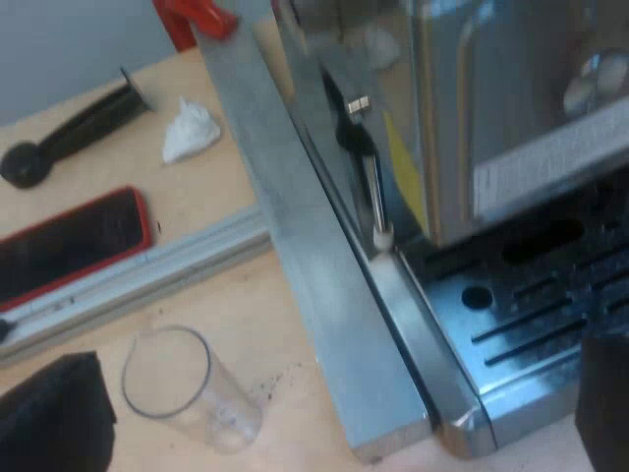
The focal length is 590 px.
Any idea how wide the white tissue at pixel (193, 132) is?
approx. 40 millimetres

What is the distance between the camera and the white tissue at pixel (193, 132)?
approx. 548 millimetres

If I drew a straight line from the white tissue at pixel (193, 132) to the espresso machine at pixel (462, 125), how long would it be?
approx. 427 millimetres

